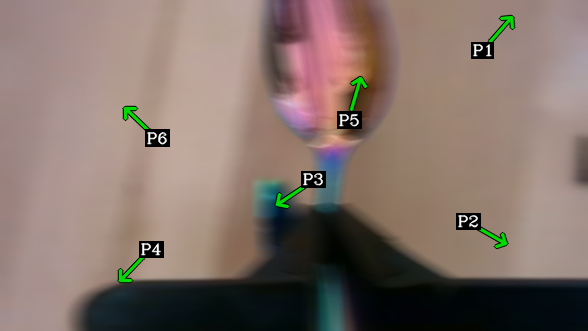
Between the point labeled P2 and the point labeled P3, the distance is 10.9 cm.
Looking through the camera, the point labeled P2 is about 13.8 cm away.
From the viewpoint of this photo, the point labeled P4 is 13.4 cm away.
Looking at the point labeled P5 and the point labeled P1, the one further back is the point labeled P1.
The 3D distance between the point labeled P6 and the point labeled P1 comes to 19.3 cm.
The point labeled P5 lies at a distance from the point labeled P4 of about 13.4 cm.
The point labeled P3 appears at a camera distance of 13.7 cm.
